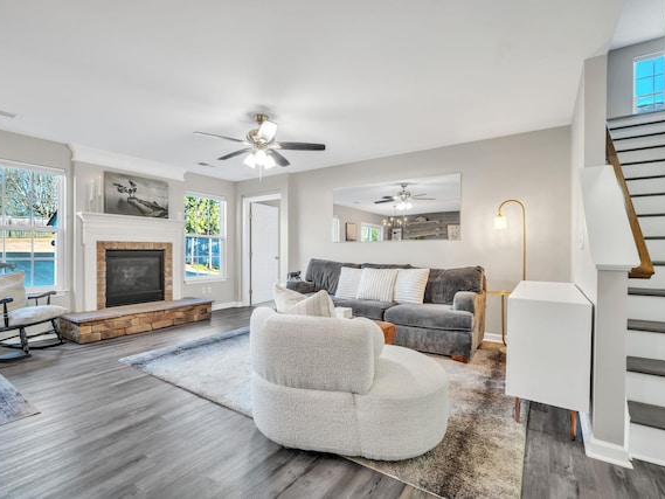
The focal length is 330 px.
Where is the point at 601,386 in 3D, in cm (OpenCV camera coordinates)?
(146, 74, 182)

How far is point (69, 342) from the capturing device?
3.89m

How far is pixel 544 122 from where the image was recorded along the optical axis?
3.68m

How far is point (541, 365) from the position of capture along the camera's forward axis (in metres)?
2.01

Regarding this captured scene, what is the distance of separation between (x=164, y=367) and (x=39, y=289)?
2499 mm

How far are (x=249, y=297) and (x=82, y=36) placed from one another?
16.7ft

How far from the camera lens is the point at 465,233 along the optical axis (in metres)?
4.38

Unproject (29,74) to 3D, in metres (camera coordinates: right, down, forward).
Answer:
(-2.44, -1.41, 2.57)

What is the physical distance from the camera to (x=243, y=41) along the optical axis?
222cm

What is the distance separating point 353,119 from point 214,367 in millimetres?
2906

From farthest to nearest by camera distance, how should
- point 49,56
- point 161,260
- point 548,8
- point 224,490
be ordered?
point 161,260
point 49,56
point 548,8
point 224,490

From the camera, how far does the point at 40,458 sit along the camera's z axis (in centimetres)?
172

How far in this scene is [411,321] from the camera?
11.8ft

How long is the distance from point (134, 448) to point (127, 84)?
110 inches

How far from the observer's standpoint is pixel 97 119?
11.5ft

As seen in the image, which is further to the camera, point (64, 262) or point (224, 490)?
point (64, 262)

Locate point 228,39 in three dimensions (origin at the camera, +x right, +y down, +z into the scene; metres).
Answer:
(-0.70, -1.42, 2.19)

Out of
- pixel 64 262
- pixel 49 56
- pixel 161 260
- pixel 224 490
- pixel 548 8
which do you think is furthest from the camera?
pixel 161 260

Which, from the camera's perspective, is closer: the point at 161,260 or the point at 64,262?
the point at 64,262

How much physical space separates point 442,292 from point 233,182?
4.62 m

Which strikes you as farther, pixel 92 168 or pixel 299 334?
pixel 92 168

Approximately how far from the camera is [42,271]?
4.20 m

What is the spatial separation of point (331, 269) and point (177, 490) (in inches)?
150
